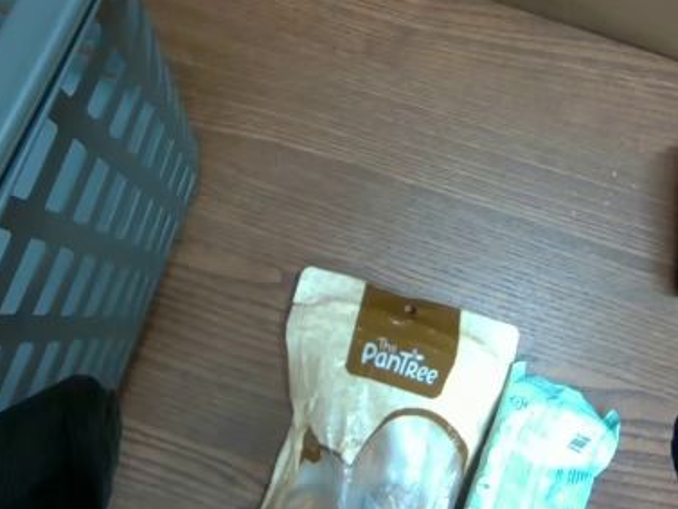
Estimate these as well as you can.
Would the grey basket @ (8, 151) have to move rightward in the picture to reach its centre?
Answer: Yes.
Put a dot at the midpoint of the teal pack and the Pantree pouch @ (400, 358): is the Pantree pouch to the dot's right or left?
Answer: Left.
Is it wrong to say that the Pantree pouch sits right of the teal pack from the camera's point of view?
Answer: Yes.
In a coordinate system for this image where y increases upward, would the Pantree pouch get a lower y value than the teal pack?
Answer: No.
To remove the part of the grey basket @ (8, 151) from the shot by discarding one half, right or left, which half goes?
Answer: Left.
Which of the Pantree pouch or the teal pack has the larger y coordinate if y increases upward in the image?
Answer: The Pantree pouch.
